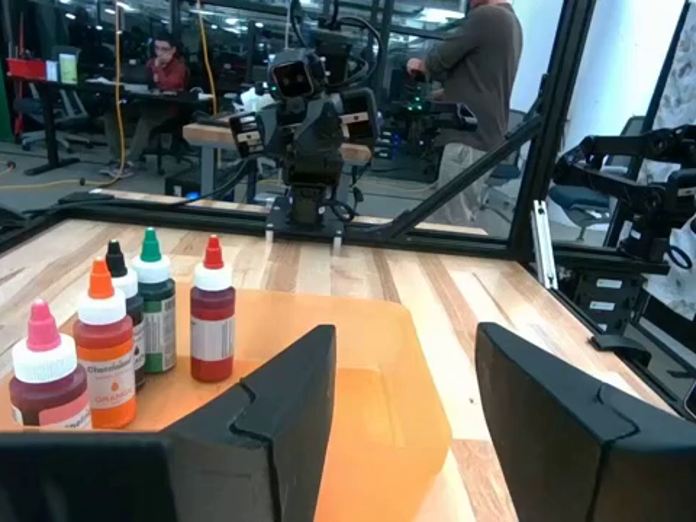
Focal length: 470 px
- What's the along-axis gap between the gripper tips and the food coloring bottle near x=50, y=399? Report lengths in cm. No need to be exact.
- 10 centimeters.
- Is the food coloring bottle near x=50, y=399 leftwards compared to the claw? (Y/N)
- Y
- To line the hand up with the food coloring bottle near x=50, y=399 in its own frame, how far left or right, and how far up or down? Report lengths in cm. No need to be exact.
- 17 centimeters left; 9 centimeters down.
